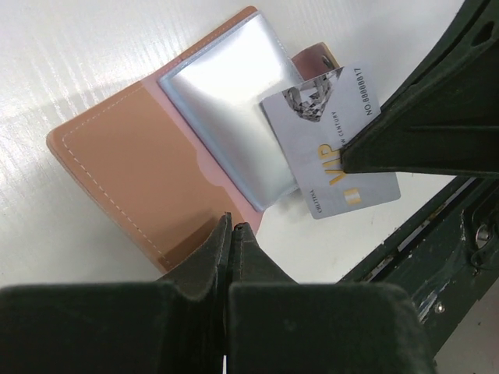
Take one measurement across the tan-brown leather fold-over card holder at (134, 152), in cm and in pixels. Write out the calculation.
Physical span ≈ 9.5 cm
Edges: (167, 64), (261, 214)
Apparent span = √((261 − 167)² + (214 − 64)²) = 177 px
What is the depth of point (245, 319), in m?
0.031
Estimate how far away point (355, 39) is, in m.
0.230
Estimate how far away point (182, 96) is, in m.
0.152
